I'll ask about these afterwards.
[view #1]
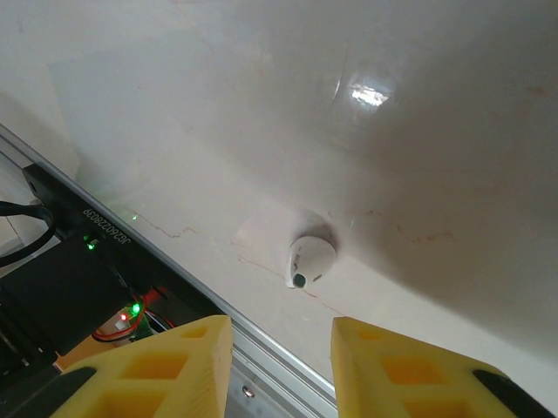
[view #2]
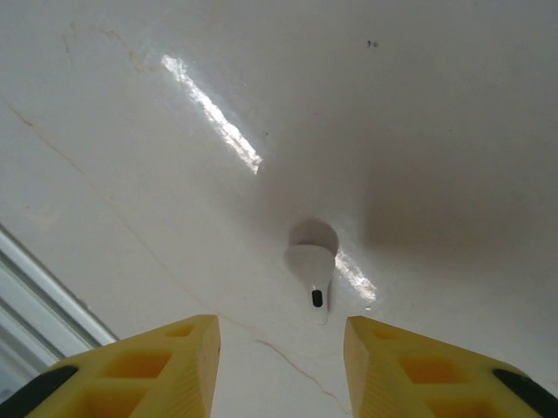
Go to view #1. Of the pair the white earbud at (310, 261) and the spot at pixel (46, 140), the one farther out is the spot at pixel (46, 140).
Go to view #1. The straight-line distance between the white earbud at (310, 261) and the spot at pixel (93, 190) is 17 centimetres.
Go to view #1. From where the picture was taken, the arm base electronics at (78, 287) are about 21 centimetres away.
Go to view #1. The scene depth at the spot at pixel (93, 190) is 21 centimetres.
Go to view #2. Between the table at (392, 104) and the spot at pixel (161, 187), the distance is 8 centimetres.
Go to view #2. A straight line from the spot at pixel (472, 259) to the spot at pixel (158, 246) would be 11 centimetres long.
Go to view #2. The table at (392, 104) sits 9 centimetres from the camera.
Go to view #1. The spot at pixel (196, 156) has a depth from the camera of 13 centimetres.
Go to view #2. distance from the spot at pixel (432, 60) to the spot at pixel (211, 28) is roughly 6 centimetres
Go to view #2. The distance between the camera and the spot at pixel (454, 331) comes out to 11 centimetres.
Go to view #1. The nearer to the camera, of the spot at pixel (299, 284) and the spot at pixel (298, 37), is the spot at pixel (298, 37).
